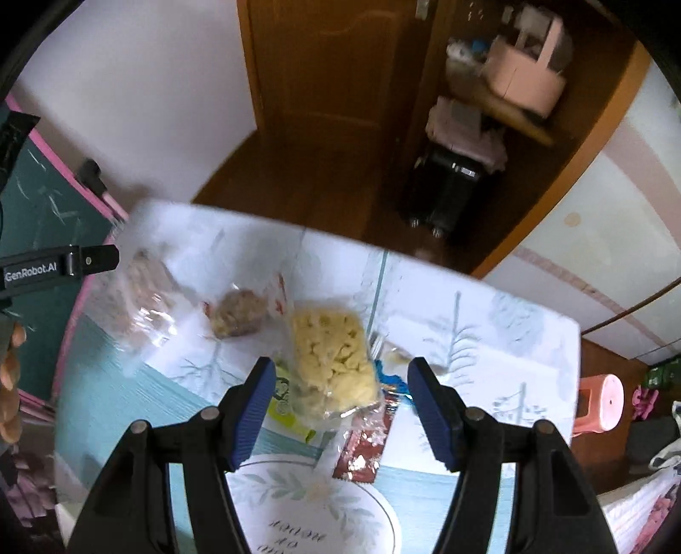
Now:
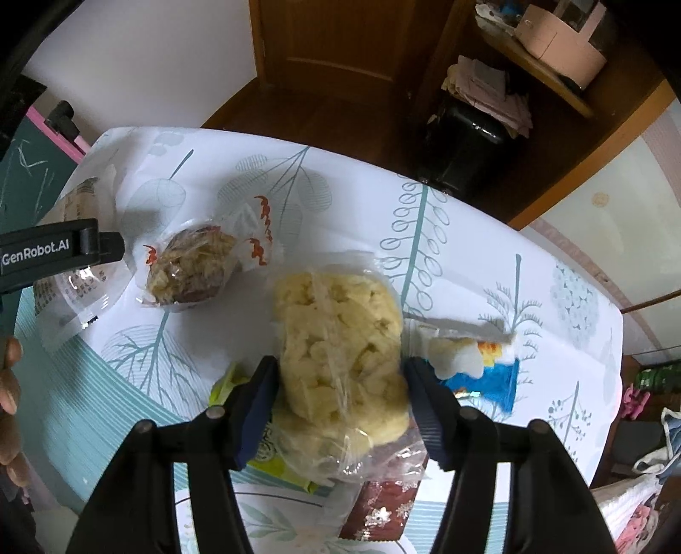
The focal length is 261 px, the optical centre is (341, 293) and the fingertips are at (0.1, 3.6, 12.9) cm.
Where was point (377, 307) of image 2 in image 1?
[348, 325]
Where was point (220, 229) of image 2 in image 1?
[254, 294]
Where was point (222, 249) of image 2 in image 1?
[257, 306]
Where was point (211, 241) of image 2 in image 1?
[250, 301]
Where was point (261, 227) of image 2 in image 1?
[280, 292]
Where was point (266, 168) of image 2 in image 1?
[278, 245]
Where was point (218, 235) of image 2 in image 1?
[253, 297]
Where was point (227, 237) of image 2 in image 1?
[259, 299]
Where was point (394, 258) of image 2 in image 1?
[362, 305]
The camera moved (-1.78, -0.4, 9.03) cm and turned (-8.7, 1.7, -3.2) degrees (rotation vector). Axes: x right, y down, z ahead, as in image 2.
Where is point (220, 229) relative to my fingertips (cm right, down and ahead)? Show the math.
In image 1: (254, 294)
Lens distortion: too large to triangulate
Estimated depth ≈ 12.2 cm
Right of the camera ≈ -6.2 cm
Down from the camera ≈ -3.3 cm
From the fingertips = (right, down, depth) − fingertips = (-6.2, -3.3, 12.2) − (0.1, 3.6, 12.9) = (-6.3, -6.9, -0.7) cm
Is that point where the fingertips would close? no
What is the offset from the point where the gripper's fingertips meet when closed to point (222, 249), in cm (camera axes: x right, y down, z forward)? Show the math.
In image 1: (257, 306)
Lens distortion: too large to triangulate
Estimated depth ≈ 11.6 cm
Right of the camera ≈ -5.7 cm
Down from the camera ≈ -2.1 cm
From the fingertips = (right, down, depth) − fingertips = (-5.7, -2.1, 11.6) − (0.1, 3.6, 12.9) = (-5.8, -5.7, -1.3) cm
Is that point where the fingertips would close? no
